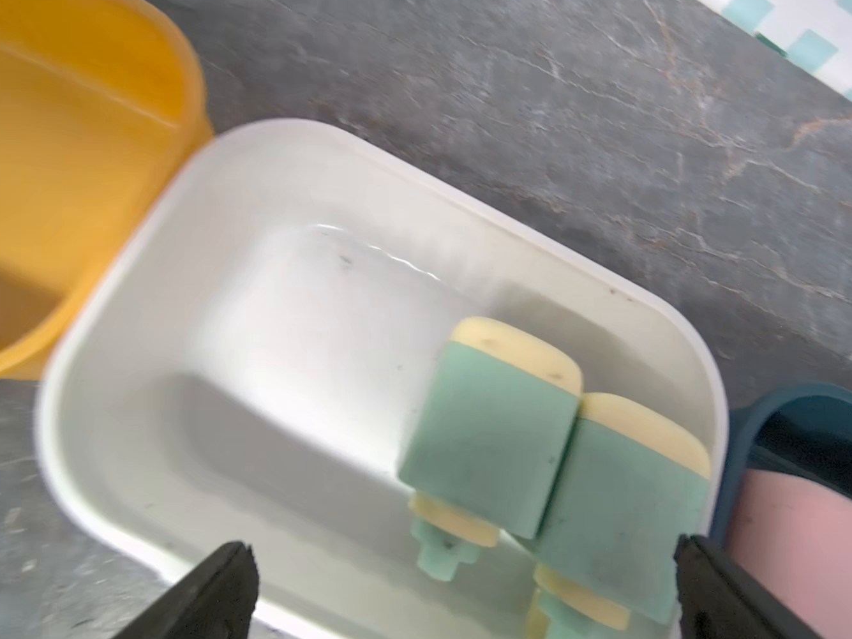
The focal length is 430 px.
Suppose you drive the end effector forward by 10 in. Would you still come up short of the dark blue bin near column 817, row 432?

No.

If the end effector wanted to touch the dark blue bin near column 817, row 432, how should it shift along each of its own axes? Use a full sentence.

Shift 7.2 in to the right, 2.2 in down and 4.6 in forward.

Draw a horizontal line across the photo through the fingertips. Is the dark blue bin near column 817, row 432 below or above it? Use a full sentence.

In the photo, the dark blue bin near column 817, row 432 is above the fingertips.

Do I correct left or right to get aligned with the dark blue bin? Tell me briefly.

Right, I think.

